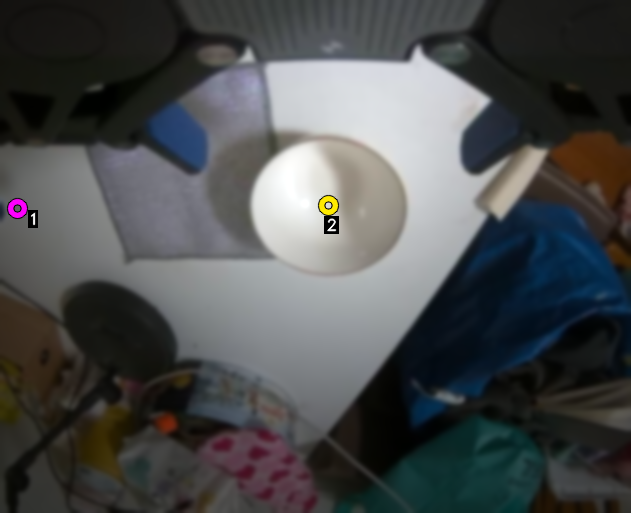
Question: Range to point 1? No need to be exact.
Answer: 38 cm

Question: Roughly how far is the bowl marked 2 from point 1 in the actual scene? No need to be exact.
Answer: 38 cm

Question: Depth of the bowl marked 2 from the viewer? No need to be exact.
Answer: 34 cm

